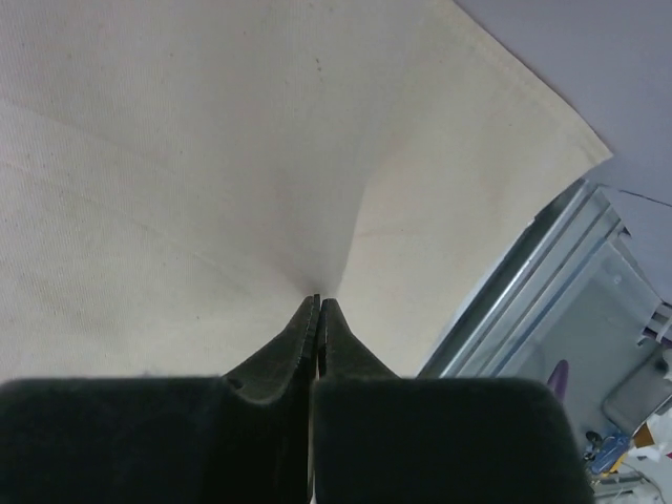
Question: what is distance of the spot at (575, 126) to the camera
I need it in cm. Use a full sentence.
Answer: The distance between the lens and the spot at (575, 126) is 20.5 cm.

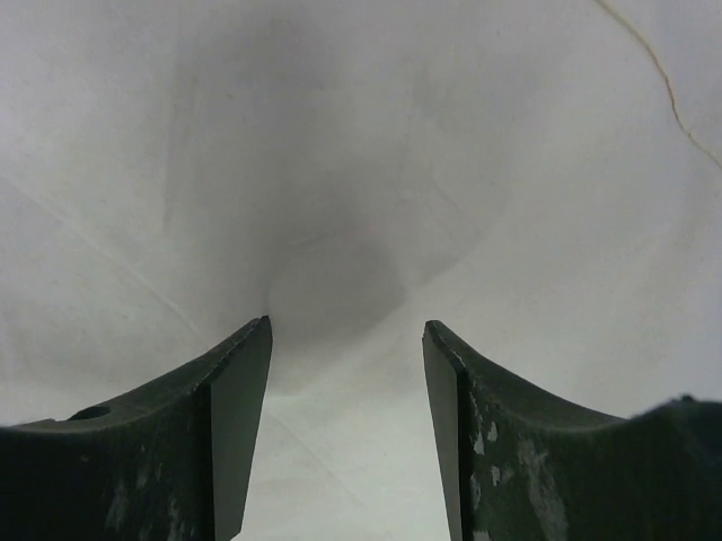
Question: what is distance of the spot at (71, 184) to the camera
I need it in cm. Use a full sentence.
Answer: The distance between the lens and the spot at (71, 184) is 11.8 cm.

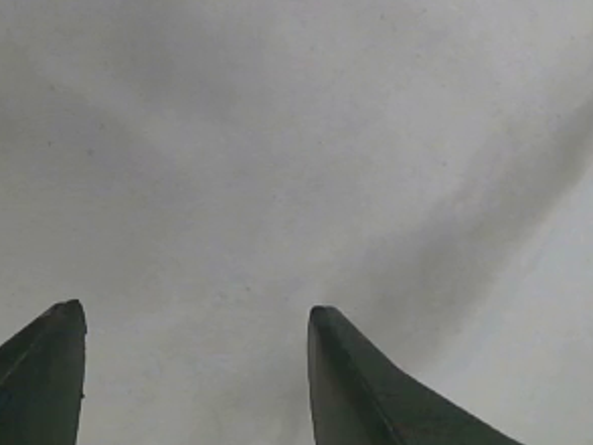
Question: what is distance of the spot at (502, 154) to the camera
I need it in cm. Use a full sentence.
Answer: The distance between the lens and the spot at (502, 154) is 21.1 cm.

